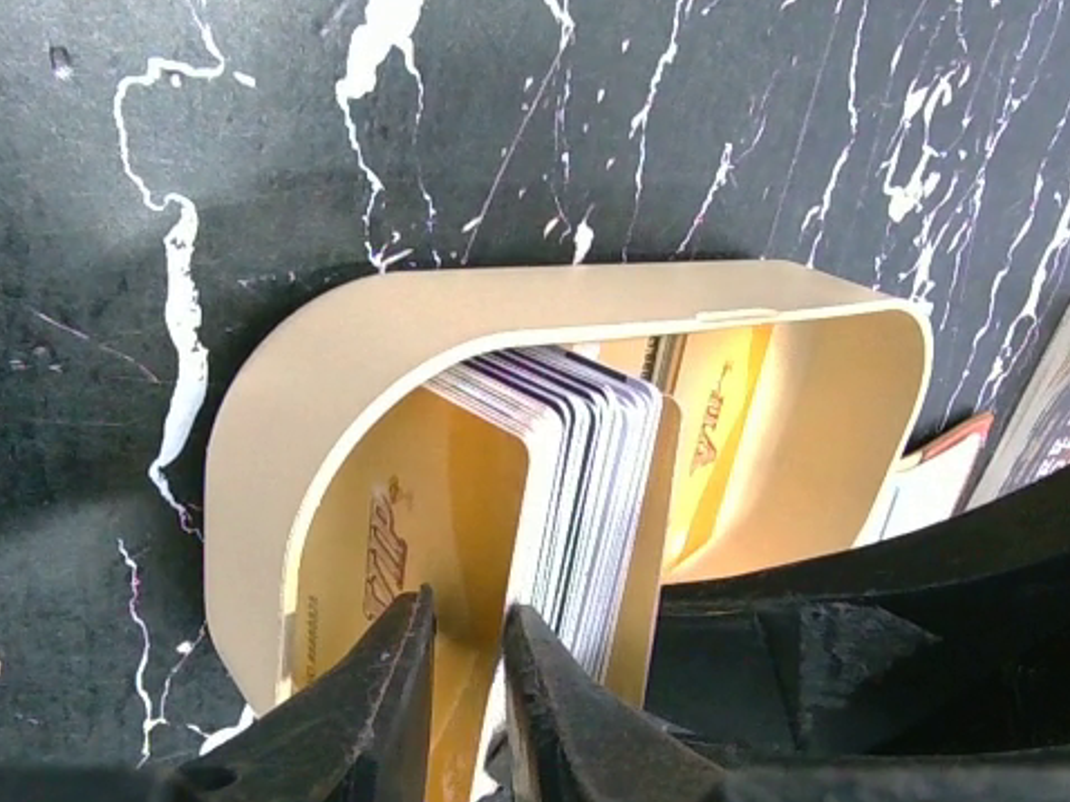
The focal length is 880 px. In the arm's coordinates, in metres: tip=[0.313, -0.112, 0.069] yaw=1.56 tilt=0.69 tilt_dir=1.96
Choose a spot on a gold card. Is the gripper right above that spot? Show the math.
Gold card: at (419, 507)
Where the gripper would land: (465, 612)
Gap right in the picture ≈ 0.000 m
Gap up in the picture ≈ 0.014 m
Picture right, in the arm's axes = (cos(yaw), sin(yaw)) = (cos(1.56), sin(1.56)) = (0.011, 1.000)
Picture up, in the arm's axes = (-sin(yaw), cos(yaw)) = (-1.000, 0.011)
Move = gap right · picture right + gap up · picture up = 0.000 · (0.011, 1.000) + 0.014 · (-1.000, 0.011) = (-0.014, 0.000) m
Goal = tip + move = (0.313, -0.112) + (-0.014, 0.000) = (0.299, -0.112) m
Length of the move = √((-0.014)² + 0.000²) = 0.014 m
Lined up (within 0.02 m)? 0.014 < 0.02, so yes
